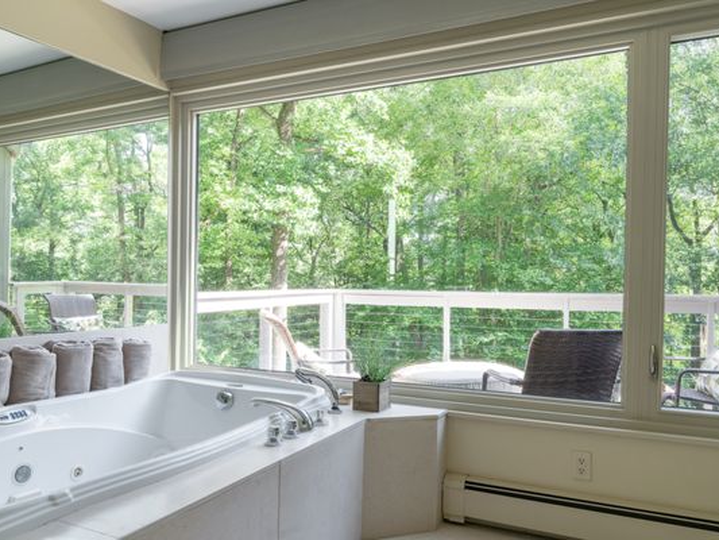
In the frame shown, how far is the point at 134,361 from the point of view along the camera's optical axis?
3.05 metres

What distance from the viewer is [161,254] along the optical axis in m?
3.37

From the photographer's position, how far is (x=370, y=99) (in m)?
2.97

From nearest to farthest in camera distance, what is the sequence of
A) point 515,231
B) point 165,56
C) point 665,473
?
point 665,473
point 515,231
point 165,56

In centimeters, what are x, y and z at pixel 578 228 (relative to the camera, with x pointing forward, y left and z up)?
(247, -93, 18)

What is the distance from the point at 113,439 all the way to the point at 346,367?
46.5 inches

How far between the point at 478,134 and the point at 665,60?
0.79m

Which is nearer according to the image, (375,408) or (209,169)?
(375,408)

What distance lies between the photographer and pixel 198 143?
3434 millimetres

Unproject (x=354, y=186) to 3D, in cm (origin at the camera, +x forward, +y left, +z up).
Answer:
(308, 3, 44)

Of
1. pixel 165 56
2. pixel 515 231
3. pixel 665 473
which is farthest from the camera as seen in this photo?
pixel 165 56

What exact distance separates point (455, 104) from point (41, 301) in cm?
217

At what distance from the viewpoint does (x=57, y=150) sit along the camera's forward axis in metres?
2.82

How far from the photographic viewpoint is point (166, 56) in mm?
3316

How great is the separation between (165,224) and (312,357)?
1.17 metres

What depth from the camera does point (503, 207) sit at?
8.61 feet

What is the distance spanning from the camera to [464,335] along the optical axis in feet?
9.07

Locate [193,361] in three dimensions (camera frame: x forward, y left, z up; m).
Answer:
(3.42, 0.98, -0.54)

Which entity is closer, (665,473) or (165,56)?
(665,473)

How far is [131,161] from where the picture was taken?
128 inches

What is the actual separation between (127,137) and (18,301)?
1.12 metres

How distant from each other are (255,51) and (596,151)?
178cm

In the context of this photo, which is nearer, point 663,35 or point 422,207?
point 663,35
